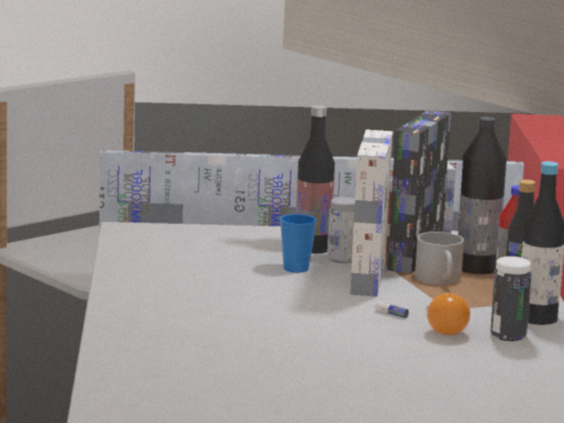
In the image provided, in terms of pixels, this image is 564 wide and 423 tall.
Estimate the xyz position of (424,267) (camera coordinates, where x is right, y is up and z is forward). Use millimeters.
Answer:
(280, -110, 3892)

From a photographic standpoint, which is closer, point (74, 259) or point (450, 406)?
point (450, 406)

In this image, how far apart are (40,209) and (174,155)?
2.063ft

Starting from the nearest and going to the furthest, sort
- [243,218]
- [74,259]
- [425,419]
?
[425,419]
[243,218]
[74,259]

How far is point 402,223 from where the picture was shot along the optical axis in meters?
3.93

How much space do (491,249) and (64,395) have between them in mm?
1569

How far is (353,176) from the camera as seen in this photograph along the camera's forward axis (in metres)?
4.36

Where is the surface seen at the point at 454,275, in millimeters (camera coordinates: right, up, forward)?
(340, -126, 3894)

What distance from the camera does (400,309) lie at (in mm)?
3683

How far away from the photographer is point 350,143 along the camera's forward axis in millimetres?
7828

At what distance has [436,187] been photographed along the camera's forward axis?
13.207 feet

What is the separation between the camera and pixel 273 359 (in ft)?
11.31

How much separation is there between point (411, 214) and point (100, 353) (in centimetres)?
78.1

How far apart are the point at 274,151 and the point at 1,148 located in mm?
3023

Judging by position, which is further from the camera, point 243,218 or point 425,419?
point 243,218

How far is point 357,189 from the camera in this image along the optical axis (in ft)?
12.30

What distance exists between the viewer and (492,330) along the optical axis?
359.8 centimetres

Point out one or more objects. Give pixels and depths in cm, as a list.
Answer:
- cup (297, 241): 390.1 cm
- mug (439, 258): 387.4 cm
